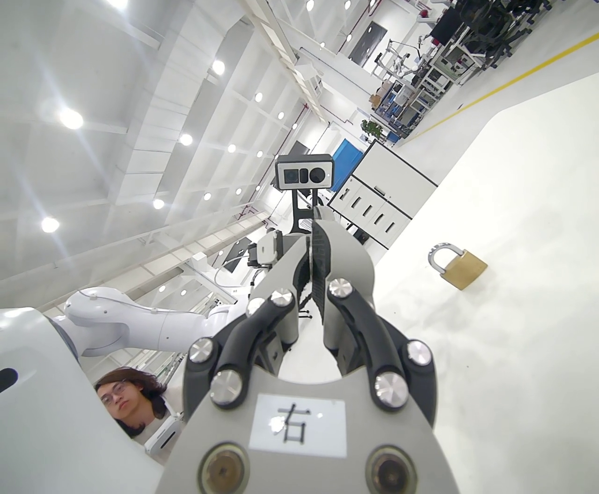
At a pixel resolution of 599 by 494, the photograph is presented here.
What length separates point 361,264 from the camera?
3.92 inches

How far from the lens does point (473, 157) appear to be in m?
0.438

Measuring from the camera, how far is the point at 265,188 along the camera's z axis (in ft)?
19.709

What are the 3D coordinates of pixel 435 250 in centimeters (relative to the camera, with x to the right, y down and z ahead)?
(16.5, 1.9, 27.5)

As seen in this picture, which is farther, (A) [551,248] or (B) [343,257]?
(A) [551,248]

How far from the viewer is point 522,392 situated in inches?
5.87

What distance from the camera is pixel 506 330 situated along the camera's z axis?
19.0cm

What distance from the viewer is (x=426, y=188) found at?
1.860m

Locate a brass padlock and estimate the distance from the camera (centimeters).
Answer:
(461, 270), 26.4 centimeters

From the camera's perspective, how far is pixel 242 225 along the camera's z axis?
241.11 inches

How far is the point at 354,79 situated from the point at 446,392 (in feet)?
17.661

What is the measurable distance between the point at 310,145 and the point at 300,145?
300mm

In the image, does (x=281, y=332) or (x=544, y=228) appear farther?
(x=544, y=228)

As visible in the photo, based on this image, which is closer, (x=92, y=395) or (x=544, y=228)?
(x=544, y=228)

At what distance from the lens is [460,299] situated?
264 mm

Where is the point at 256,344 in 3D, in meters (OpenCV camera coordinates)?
(-0.014, 0.035, 0.071)

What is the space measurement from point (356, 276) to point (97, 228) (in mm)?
4453

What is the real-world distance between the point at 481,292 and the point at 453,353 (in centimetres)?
7.5
